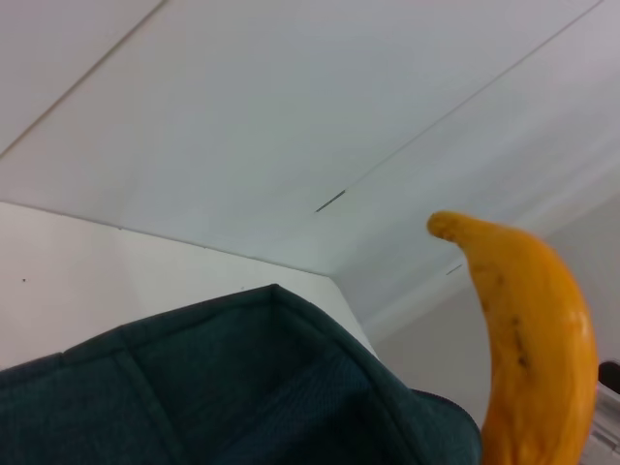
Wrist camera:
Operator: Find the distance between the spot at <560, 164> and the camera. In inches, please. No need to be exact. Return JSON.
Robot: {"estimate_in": 37}
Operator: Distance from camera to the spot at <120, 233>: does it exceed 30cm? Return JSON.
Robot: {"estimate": true}
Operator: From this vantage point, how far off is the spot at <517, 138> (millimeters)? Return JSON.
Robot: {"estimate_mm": 759}
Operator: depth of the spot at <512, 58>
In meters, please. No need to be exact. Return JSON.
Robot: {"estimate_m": 0.57}
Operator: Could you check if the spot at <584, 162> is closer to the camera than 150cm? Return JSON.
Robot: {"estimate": true}
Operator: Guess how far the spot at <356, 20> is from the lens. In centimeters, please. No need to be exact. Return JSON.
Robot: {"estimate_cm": 42}
